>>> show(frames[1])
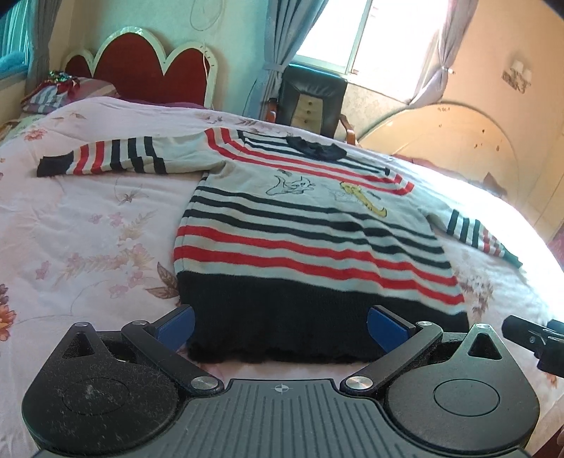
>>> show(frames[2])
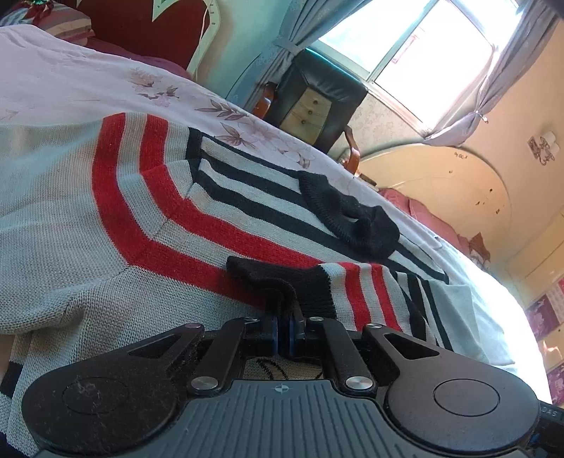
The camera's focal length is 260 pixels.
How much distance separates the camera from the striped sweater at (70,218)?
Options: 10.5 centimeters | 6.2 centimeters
10.5 centimeters
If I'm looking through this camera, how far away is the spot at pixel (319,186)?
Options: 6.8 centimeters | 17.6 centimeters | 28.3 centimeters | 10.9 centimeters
28.3 centimeters
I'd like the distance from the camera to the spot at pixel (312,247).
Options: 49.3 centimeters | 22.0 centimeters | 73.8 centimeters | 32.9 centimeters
22.0 centimeters
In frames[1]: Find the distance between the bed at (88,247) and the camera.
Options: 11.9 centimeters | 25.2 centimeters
25.2 centimeters
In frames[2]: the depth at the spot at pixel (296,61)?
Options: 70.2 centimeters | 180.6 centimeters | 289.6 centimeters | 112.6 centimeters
112.6 centimeters
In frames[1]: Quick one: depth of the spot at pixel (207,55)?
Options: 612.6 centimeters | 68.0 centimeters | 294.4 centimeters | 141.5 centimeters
141.5 centimeters
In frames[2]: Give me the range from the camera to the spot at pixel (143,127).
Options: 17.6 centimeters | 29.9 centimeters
17.6 centimeters
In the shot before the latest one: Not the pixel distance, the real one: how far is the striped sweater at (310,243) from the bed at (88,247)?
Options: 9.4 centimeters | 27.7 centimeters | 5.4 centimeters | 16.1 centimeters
27.7 centimeters
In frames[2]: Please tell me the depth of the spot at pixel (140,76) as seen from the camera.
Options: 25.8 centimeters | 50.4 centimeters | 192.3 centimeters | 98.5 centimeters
25.8 centimeters
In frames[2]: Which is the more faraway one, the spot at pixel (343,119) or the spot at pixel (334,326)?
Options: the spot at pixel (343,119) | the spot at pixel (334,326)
the spot at pixel (343,119)
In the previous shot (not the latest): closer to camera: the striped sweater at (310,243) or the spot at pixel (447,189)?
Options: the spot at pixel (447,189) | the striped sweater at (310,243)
the striped sweater at (310,243)
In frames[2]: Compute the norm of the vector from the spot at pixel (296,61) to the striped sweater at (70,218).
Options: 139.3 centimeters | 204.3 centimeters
139.3 centimeters
